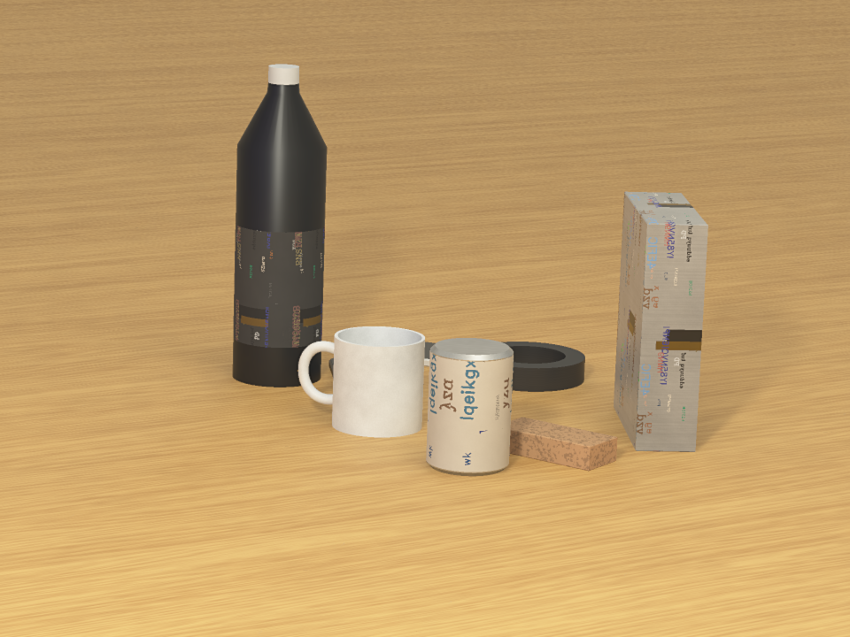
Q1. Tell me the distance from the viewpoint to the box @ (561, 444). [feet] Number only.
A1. 8.6

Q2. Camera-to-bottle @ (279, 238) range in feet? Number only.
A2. 9.3

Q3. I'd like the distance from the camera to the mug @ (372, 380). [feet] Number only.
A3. 8.8

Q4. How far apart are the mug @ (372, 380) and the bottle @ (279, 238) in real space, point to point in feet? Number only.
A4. 0.7

